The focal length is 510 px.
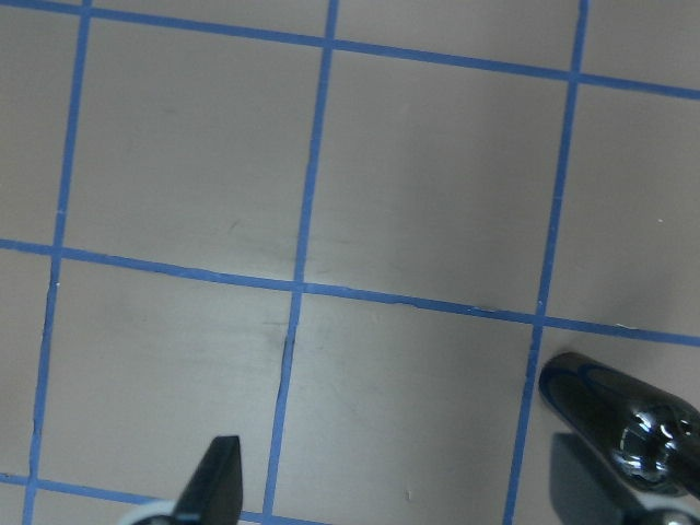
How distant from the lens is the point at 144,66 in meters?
0.492

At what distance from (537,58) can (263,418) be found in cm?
44.4

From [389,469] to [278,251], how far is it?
9.66 inches

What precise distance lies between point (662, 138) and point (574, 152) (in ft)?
0.284

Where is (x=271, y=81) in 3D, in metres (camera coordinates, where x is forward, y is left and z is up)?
(0.492, 0.081, 0.175)

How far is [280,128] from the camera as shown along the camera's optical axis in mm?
494

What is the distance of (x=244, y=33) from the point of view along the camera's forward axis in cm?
49.0

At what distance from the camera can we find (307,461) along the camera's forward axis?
0.506m

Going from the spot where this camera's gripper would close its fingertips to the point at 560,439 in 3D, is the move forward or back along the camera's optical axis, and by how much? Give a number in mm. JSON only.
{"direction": "back", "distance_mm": 21}

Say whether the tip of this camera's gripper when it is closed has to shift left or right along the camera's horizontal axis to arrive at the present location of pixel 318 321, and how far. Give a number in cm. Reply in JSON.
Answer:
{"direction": "left", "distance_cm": 4.7}

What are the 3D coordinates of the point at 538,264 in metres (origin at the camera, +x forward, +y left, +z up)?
(0.497, -0.181, -0.002)

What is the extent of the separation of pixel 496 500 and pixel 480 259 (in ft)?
0.795

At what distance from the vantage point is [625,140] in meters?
0.492

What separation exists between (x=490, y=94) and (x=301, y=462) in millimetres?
408

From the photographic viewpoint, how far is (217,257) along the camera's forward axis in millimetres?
499

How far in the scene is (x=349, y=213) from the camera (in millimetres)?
496

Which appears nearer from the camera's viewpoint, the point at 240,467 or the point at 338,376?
the point at 240,467

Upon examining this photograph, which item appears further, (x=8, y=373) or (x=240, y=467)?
(x=8, y=373)

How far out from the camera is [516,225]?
496 millimetres

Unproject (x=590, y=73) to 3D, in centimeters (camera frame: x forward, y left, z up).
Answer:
(49.0, -22.8, 18.2)

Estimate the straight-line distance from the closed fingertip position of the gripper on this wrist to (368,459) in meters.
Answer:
0.373

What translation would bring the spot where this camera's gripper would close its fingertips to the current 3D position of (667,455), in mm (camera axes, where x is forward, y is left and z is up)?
(173, -196, -70)

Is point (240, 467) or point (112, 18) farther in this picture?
point (112, 18)

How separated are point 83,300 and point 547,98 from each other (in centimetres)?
49.7

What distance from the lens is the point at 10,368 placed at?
505 mm
